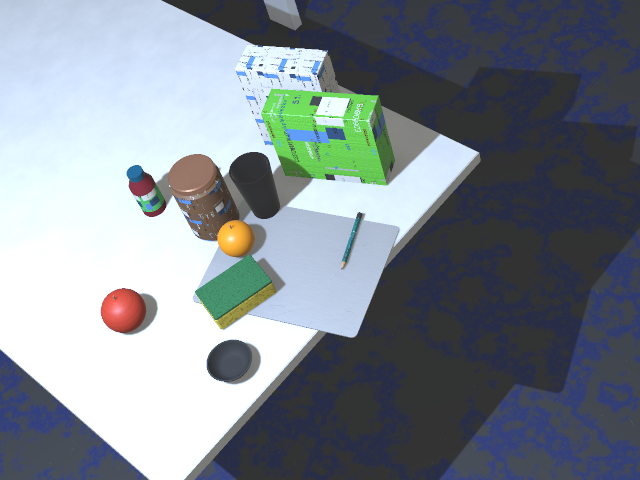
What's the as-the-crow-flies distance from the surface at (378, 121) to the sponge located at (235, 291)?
~0.37 meters.

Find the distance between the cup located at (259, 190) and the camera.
~1.72 meters.

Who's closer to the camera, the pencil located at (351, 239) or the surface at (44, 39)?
The pencil located at (351, 239).

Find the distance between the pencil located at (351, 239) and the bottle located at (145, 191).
~0.39 meters.

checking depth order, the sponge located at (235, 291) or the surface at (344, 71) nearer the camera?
The sponge located at (235, 291).

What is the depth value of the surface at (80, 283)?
~1.80 meters.

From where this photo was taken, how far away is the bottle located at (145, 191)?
~1.80 meters.

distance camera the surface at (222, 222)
~1.76 meters.

